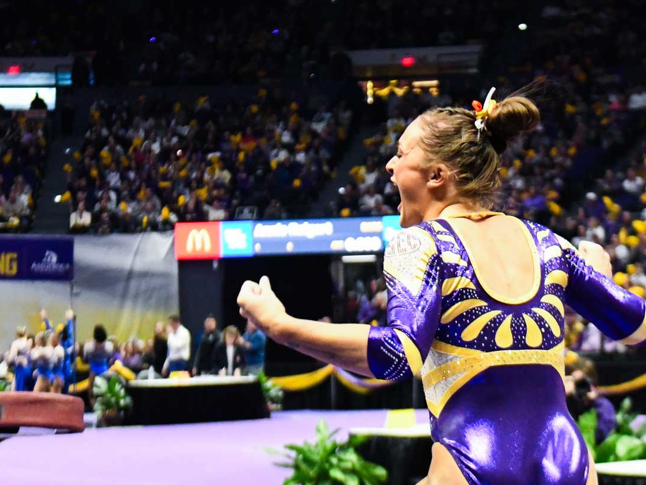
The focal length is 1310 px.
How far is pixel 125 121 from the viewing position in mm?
28390

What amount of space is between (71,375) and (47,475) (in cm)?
809

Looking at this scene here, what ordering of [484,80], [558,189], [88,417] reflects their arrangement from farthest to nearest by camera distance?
[484,80] → [558,189] → [88,417]

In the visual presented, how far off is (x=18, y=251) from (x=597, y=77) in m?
13.1

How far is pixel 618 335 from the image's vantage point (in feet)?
9.65

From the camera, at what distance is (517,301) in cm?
256

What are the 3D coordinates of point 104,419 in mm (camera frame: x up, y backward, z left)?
(-2608, -19197, 3231)

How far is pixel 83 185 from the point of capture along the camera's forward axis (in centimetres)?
2612

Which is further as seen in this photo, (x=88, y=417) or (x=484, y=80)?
(x=484, y=80)

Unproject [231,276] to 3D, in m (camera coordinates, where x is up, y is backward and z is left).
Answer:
(-0.66, -25.07, 1.75)

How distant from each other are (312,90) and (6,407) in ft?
86.6

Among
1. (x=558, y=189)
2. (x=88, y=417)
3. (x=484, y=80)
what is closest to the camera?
(x=88, y=417)

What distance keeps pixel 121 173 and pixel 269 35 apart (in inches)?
262

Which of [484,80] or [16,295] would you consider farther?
[484,80]

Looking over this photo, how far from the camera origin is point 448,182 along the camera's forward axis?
8.92 feet

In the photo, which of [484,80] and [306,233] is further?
[484,80]

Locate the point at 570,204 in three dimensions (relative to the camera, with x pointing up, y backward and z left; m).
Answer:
(0.72, -24.95, -4.68)

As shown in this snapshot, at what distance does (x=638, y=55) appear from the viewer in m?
28.7

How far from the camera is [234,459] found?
1374 centimetres

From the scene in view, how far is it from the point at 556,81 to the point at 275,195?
923 inches

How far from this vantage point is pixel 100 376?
2002 cm

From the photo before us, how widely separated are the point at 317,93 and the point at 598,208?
8.33m

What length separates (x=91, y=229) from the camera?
933 inches
